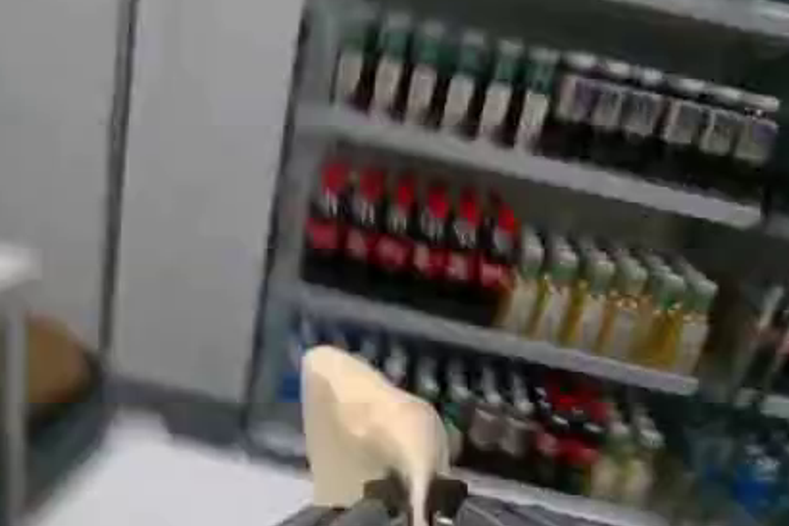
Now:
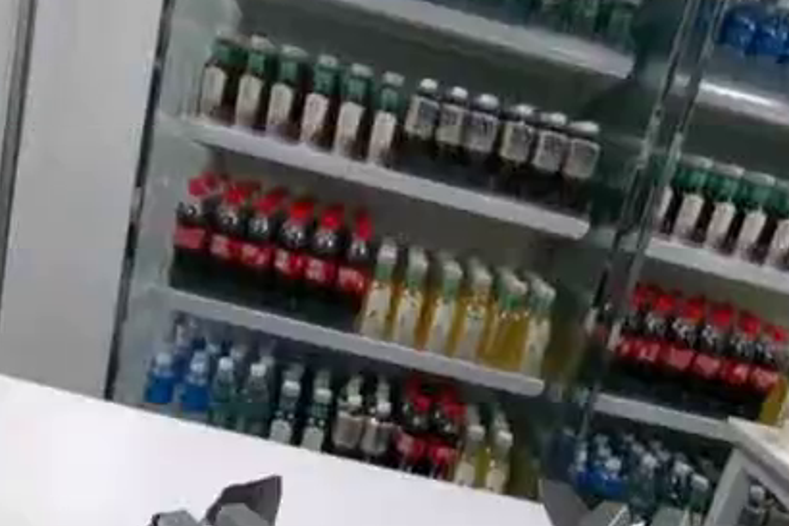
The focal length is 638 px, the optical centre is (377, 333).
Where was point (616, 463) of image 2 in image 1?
[770, 463]
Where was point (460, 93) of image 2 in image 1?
[620, 68]
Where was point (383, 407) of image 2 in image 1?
[523, 406]
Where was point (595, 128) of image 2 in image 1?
[776, 103]
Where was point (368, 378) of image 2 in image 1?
[503, 374]
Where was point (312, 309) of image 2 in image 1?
[453, 307]
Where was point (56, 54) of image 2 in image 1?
[161, 27]
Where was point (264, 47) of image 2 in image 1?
[403, 23]
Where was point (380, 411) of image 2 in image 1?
[519, 409]
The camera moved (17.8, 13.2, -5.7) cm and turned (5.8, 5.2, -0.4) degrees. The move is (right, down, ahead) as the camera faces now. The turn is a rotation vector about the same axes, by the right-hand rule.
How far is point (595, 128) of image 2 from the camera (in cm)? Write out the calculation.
Same point in image 1: (776, 103)
Lens distortion: small
Corrected for the turn = (776, 103) rotated by (-5.8, -5.2, 0.4) degrees = (691, 185)
Disparity in x = 691 - 595 = 96 px
Pixels from centre = 691 - 377 = 314 px
Depth = (focal length * move right - pixels from centre * move ahead) / disparity = (638 * 17.8 - 314 * (-5.7)) / 96 = (11356.4 - (-1789.8)) / 96 = 13146.2 / 96 = 136.9 cm
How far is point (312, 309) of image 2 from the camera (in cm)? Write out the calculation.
Same point in image 1: (453, 307)
Lens distortion: small
Corrected for the turn = (453, 307) rotated by (-5.8, -5.2, 0.4) degrees = (395, 372)
Disparity in x = 395 - 312 = 83 px
Pixels from centre = 395 - 377 = 18 px
Depth = (focal length * move right - pixels from centre * move ahead) / disparity = (638 * 17.8 - 18 * (-5.7)) / 83 = (11356.4 - (-102.6)) / 83 = 11459 / 83 = 138.1 cm
